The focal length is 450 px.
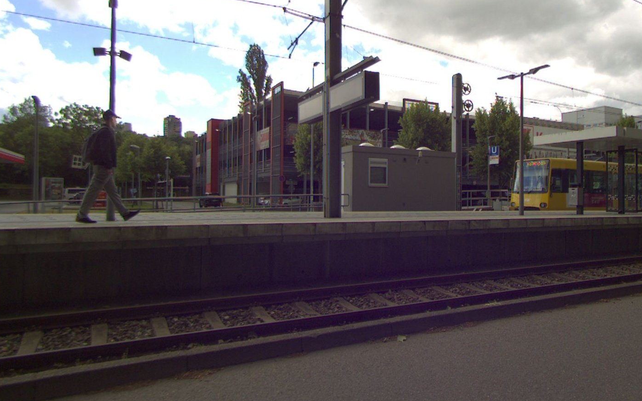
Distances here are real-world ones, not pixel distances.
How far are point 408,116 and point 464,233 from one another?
97.5 ft

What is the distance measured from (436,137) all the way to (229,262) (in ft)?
111

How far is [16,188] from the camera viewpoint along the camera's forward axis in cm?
7485

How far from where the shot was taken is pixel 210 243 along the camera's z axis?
25.4 feet

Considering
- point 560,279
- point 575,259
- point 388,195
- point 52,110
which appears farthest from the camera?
point 52,110

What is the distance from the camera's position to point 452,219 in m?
9.20

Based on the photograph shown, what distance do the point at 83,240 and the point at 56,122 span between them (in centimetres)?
8931

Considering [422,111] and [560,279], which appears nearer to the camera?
[560,279]

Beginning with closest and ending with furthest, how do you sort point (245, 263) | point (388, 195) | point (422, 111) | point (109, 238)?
point (109, 238) → point (245, 263) → point (388, 195) → point (422, 111)

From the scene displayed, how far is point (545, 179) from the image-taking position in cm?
2174

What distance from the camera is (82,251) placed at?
22.9ft

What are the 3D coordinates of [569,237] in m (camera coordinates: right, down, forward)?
(6.87, 1.00, 12.01)

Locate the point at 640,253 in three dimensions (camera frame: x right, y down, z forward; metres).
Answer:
(8.34, 1.35, 11.20)

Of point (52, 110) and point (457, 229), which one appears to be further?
point (52, 110)

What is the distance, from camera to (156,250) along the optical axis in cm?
740

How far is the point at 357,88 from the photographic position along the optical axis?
8.82m

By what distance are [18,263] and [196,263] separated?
7.79ft

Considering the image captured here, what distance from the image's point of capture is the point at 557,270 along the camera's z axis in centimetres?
940

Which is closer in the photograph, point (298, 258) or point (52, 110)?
point (298, 258)

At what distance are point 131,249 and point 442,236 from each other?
20.5 ft

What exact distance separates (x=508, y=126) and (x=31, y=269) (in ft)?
138

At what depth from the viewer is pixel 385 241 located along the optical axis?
926cm

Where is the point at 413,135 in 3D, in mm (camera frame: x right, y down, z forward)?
(7768, -5236, 37086)
